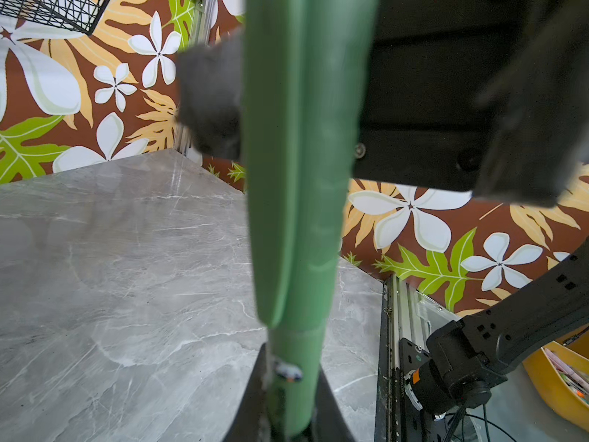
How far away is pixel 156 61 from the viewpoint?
0.565 m

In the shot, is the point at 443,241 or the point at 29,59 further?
the point at 443,241

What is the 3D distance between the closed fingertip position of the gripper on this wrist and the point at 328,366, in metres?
0.369

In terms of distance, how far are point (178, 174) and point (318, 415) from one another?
67.5 centimetres

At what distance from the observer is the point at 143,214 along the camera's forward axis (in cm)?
48.5

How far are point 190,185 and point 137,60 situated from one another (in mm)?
273

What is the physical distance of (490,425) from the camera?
459 mm

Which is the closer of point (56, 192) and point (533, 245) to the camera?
point (56, 192)

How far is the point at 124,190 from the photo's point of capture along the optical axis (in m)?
0.514

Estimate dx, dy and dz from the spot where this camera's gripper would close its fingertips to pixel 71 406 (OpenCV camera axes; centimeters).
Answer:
(-22.8, 13.0, 15.6)

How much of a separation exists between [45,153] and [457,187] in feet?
2.122

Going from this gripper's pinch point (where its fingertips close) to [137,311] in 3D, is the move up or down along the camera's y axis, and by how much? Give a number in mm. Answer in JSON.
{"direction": "down", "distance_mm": 71}

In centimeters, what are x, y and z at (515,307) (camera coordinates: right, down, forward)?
(28.4, 10.4, 33.2)

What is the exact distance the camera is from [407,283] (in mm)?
703

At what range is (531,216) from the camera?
1.792ft

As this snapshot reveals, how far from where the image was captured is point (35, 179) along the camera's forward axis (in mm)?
437

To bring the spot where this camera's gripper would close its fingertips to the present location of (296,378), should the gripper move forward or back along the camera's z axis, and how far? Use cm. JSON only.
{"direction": "back", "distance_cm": 3.8}

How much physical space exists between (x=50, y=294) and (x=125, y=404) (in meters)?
0.173

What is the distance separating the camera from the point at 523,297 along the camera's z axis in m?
0.332

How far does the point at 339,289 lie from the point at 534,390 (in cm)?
48.8

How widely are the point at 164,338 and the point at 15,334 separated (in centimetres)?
15.6

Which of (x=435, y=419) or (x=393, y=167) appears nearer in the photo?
(x=393, y=167)

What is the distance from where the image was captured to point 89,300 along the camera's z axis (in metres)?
0.331

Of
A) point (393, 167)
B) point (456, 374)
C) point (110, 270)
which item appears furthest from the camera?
point (110, 270)

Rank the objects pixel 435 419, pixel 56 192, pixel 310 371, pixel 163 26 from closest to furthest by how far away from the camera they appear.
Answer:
1. pixel 310 371
2. pixel 435 419
3. pixel 56 192
4. pixel 163 26

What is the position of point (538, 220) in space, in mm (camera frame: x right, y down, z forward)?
(514, -1, 544)

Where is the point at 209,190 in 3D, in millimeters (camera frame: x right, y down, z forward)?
(-227, -75, 647)
